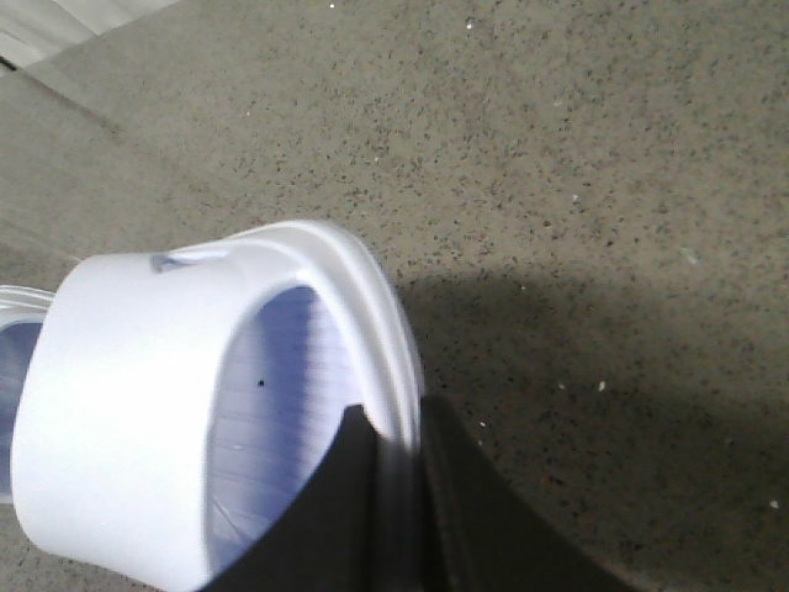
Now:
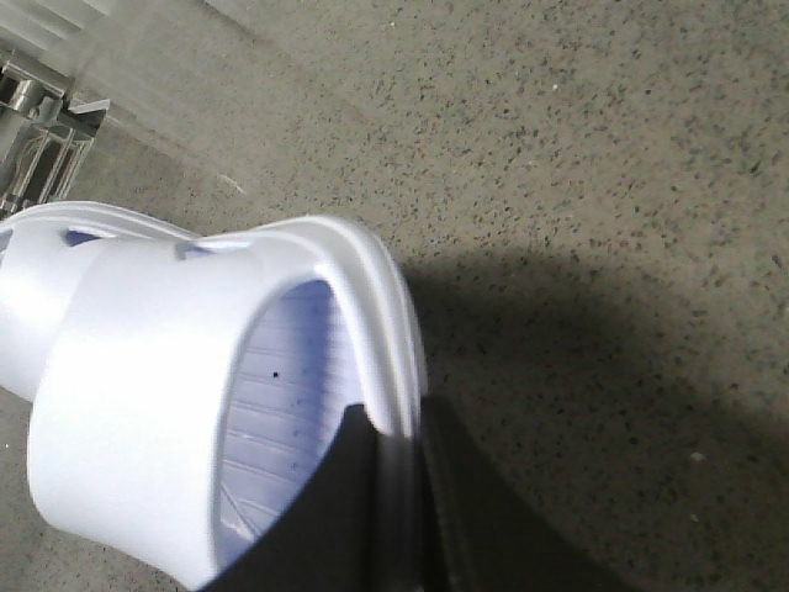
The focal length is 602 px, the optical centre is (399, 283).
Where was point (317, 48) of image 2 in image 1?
[182, 132]
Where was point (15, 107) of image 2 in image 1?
out of view
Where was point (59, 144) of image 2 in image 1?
out of view
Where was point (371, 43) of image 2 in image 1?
[232, 127]
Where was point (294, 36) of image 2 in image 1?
[158, 122]
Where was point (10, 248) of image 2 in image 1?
out of view
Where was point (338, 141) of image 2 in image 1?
[210, 206]
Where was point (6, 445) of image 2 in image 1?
out of view
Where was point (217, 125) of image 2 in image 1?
[86, 201]
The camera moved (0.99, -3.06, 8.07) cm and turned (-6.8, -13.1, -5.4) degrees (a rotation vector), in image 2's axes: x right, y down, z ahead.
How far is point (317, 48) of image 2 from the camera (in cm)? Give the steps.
Match in image 1: (182, 132)
Lens distortion: small
Corrected for the turn = (182, 132) rotated by (6.8, 13.1, 5.4) degrees = (341, 50)
Parallax in x = 341 - 317 = 24 px
Pixels from centre = 341 - 399 = -58 px
Depth = (focal length * move right - pixels from centre * move ahead) / parallax = (602 * 0.99 - (-58) * 8.07) / 24 = (595.98 - (-468.06)) / 24 = 1064.04 / 24 = 44.3 cm
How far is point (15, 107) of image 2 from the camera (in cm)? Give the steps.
Match in image 1: out of view, so can't triangulate
Estimated depth ≈ 94.3 cm
